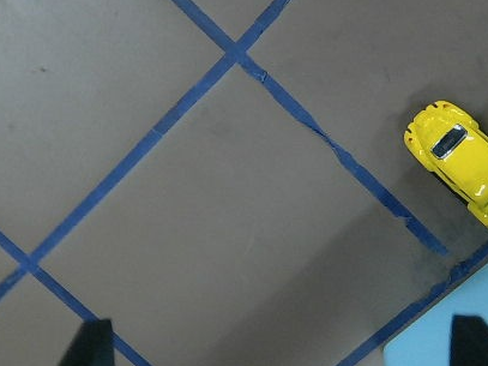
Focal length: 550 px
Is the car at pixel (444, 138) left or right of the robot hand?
Right for the car at pixel (444, 138).
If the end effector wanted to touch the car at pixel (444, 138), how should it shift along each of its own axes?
Move 0.127 m to the right, 0.032 m up and 0.219 m forward.
